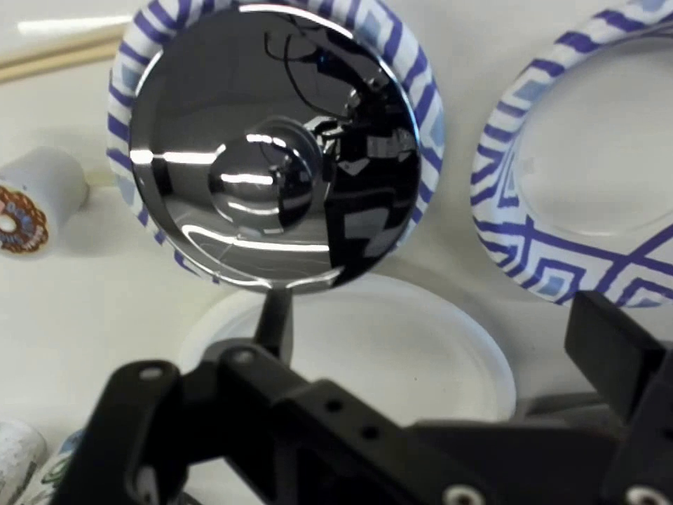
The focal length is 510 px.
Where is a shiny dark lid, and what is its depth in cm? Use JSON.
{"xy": [274, 137], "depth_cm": 22.5}
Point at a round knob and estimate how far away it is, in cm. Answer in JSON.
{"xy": [268, 165], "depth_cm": 22.3}
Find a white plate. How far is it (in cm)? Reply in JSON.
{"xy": [386, 339], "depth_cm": 33.3}
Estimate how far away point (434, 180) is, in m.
0.235
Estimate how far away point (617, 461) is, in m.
0.076
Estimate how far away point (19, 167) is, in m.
0.255
